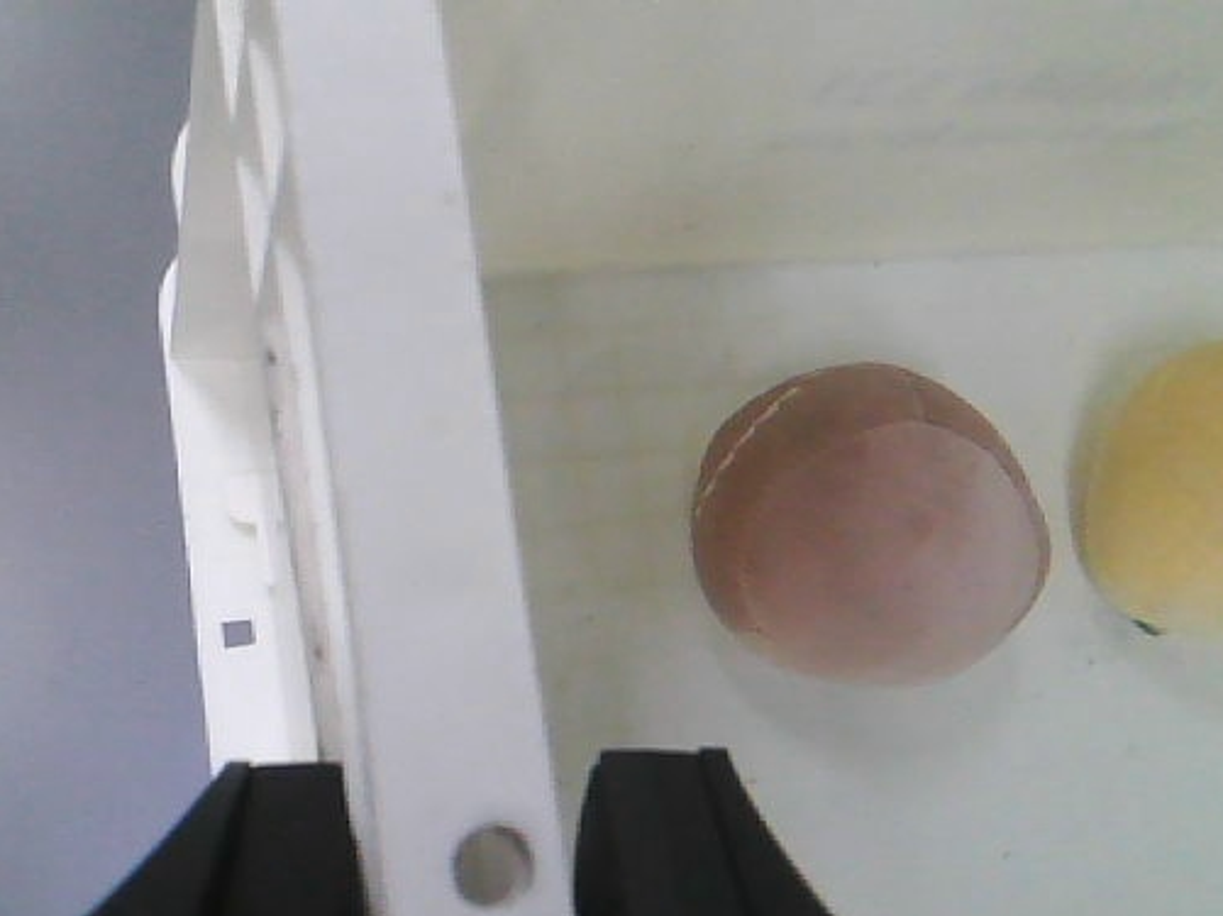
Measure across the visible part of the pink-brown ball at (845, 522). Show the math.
True size ≈ 8.8 cm
Edge pixels: (692, 522), (1043, 522)
Size in pixels = 1043 - 692 = 351 px
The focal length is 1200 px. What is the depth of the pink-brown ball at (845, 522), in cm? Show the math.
Depth = focal length * true size / size in pixels = 1200 * 8.8 / 351 = 30.1 cm
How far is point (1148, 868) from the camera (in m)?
0.353
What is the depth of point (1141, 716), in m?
0.362
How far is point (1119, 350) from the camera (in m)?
0.386
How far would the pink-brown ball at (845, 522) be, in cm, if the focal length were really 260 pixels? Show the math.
Depth = focal length * true size / size in pixels = 260 * 8.8 / 351 = 6.5 cm
